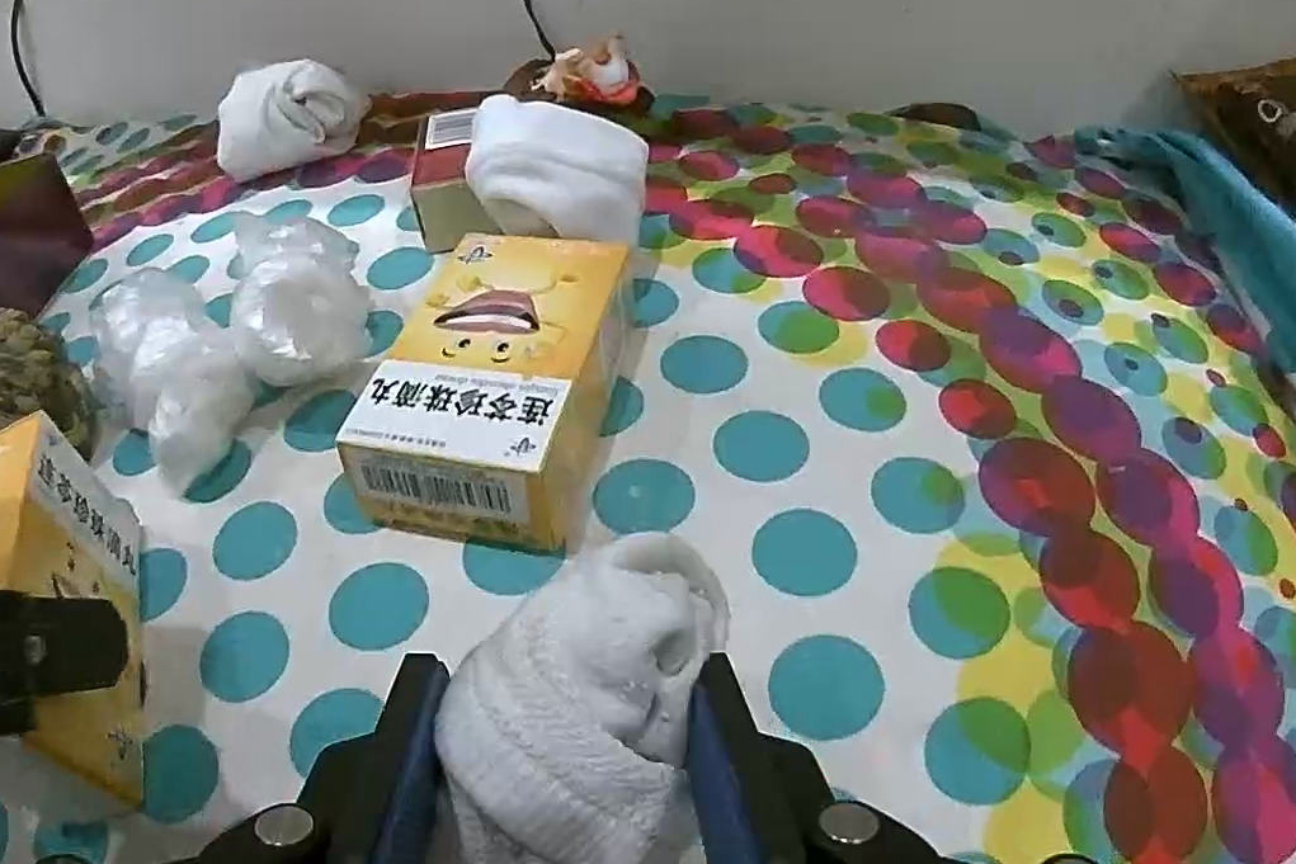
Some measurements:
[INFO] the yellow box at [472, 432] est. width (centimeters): 5.5
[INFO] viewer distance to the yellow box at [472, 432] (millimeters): 169
